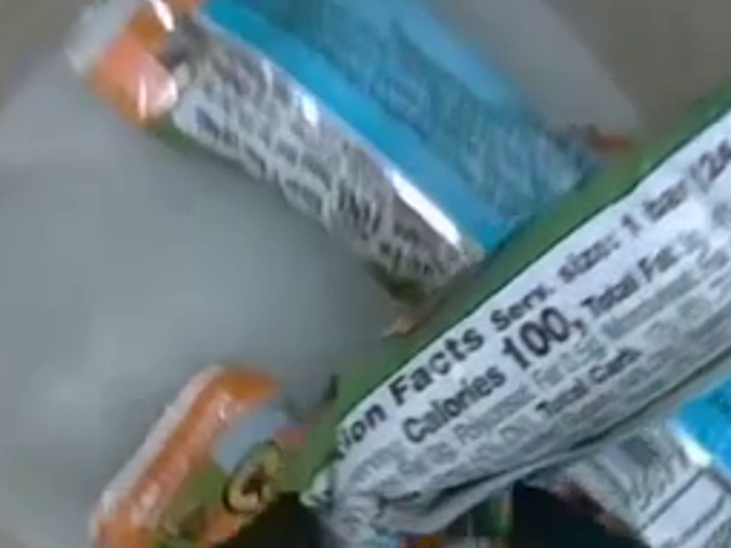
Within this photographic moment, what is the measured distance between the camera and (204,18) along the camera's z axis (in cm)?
12.0

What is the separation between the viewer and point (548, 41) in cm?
15.3

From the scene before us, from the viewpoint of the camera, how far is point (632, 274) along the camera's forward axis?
0.316 ft

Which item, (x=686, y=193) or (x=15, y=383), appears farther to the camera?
(x=15, y=383)

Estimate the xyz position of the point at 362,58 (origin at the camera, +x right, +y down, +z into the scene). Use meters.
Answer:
(0.000, -0.026, 0.117)

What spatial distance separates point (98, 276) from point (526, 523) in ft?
0.283

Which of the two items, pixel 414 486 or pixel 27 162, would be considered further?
pixel 27 162

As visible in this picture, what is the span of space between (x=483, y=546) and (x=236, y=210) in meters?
0.067

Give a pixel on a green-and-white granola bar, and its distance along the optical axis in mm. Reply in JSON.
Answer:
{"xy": [646, 279], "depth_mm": 96}

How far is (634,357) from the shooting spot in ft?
0.324

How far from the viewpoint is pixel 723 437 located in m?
0.116

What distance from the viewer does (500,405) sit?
0.099 metres

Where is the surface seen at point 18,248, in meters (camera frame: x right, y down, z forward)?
(-0.056, -0.004, 0.150)

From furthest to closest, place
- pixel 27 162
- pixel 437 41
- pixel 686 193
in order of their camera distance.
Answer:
pixel 27 162 → pixel 437 41 → pixel 686 193

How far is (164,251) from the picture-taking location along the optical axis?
15.1cm

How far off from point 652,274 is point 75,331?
0.316 ft

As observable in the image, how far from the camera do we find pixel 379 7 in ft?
0.401

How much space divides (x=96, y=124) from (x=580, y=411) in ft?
0.291
